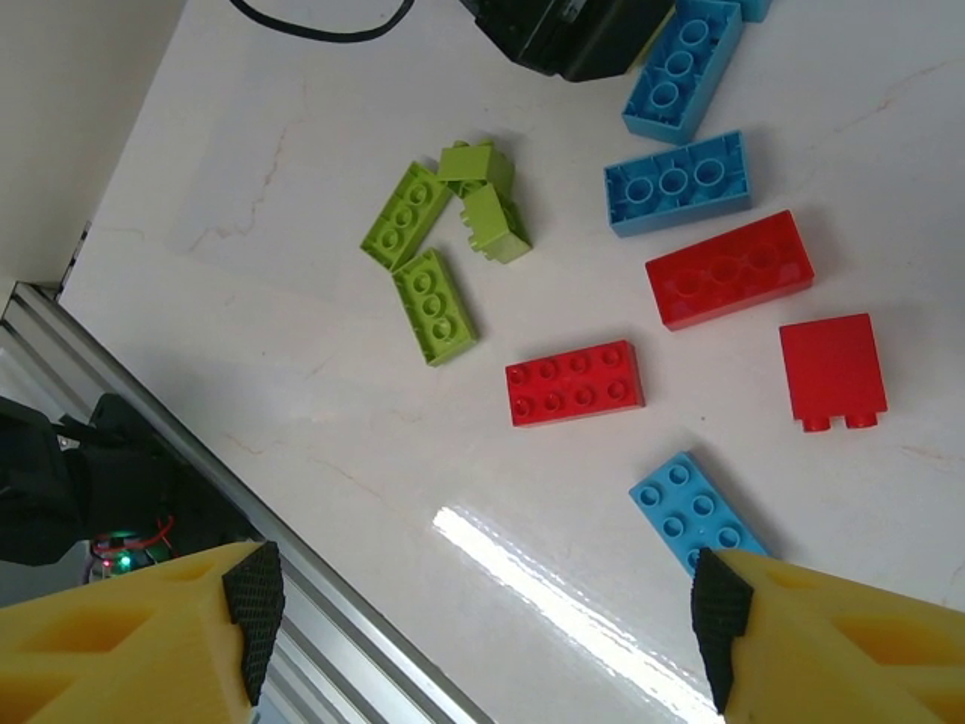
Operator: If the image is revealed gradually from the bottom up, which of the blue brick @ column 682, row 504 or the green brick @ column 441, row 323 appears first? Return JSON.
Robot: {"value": "the blue brick"}
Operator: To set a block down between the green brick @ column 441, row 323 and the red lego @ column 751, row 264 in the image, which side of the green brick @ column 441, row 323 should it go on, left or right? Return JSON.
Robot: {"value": "right"}
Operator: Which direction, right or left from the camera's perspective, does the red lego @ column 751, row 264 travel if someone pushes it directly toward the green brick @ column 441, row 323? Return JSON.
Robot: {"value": "left"}
